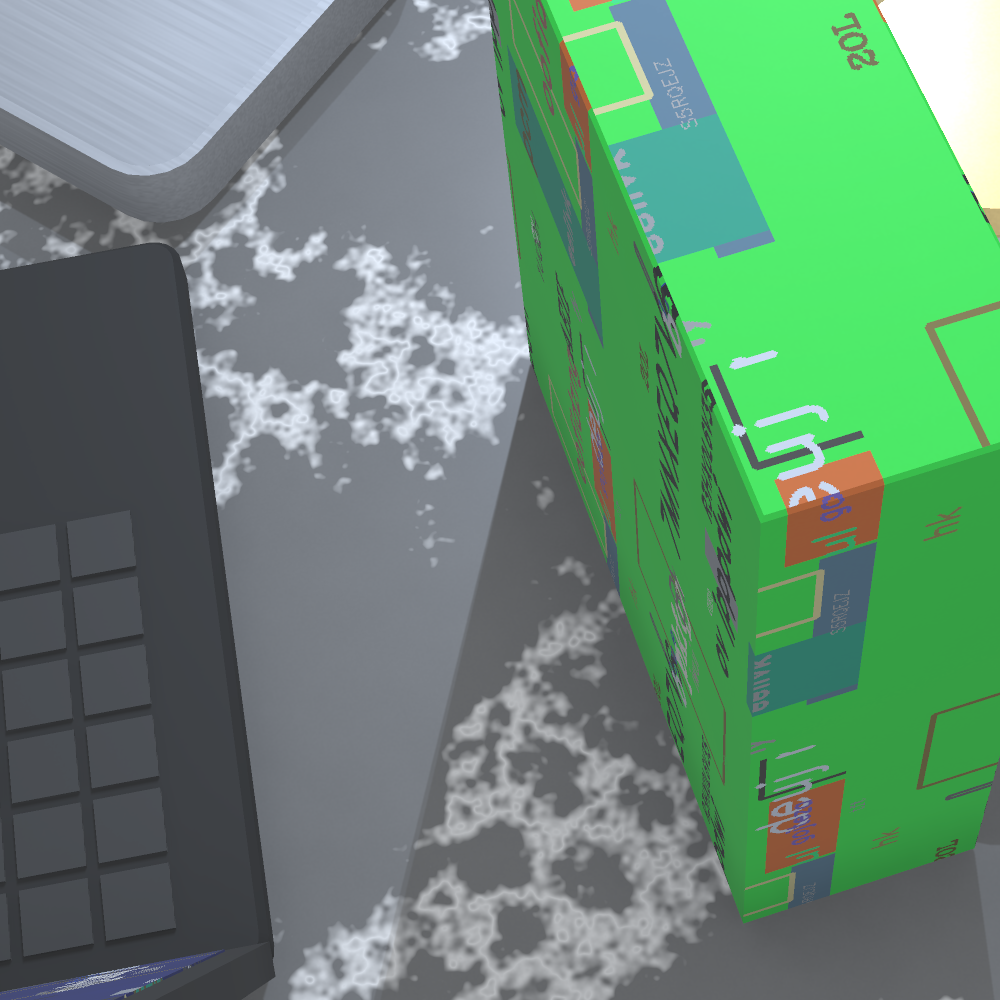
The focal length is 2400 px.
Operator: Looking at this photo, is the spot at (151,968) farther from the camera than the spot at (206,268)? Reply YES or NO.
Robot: NO
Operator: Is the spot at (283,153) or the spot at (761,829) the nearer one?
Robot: The spot at (283,153) and the spot at (761,829) differ in depth, and the closer of them is the spot at (761,829).
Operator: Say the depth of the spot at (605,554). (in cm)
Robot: From the viewpoint of this photo, the spot at (605,554) is 59.6 centimetres away.
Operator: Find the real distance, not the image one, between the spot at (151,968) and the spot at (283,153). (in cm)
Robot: The spot at (151,968) and the spot at (283,153) are 25.7 centimetres apart.
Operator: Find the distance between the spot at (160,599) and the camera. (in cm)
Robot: From the viewpoint of this photo, the spot at (160,599) is 59.0 centimetres away.
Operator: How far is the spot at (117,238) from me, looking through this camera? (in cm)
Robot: The camera sees the spot at (117,238) at a depth of 65.9 centimetres.
